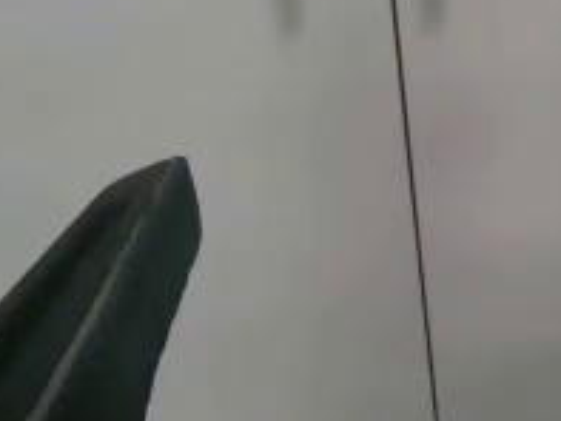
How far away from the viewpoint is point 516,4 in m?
0.521

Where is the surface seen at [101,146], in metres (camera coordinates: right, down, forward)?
(-0.106, -0.039, 0.605)

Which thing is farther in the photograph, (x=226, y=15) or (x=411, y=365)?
(x=411, y=365)

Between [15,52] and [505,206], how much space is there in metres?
0.316

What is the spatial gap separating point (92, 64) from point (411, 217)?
0.224 m

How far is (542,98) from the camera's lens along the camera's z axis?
561 millimetres

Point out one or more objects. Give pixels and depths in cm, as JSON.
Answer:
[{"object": "cabinet doors", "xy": [397, 44], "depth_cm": 54.8}]

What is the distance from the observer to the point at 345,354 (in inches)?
28.65

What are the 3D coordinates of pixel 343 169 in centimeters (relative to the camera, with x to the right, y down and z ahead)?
(4.2, -2.7, 60.7)

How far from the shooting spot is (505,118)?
57.3 cm

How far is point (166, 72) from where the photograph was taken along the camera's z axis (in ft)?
1.860

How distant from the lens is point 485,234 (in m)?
0.639

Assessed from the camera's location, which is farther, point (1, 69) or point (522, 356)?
point (522, 356)

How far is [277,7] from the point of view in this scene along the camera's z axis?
0.534m

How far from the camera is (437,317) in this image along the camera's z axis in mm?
696

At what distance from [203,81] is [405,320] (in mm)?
248

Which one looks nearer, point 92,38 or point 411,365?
point 92,38

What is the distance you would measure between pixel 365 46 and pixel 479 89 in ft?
0.249
